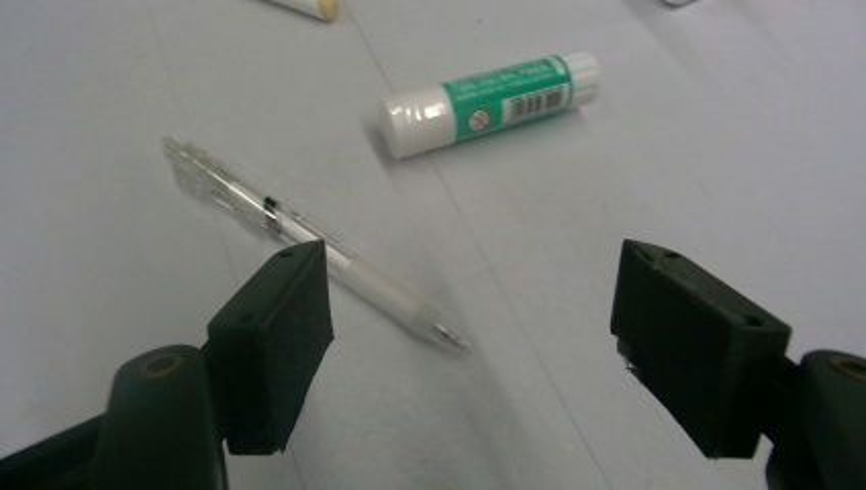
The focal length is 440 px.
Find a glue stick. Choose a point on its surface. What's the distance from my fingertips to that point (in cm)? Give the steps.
Where the fingertips would meet: at (466, 278), depth ≈ 11.2 cm
Glue stick: at (434, 117), depth ≈ 17.8 cm
Ahead = object depth - fingertip depth = 17.8 - 11.2 = 6.6 cm
Right of the fingertips ≈ -0.8 cm
Down from the fingertips ≈ -6.0 cm
Straight-line distance = sqrt(ahead^2 + right^2 + down^2) = sqrt(6.6^2 + (-0.8)^2 + (-6.0)^2) = 9.0 cm
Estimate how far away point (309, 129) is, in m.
0.197
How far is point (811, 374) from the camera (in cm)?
6.3
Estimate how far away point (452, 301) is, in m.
0.172
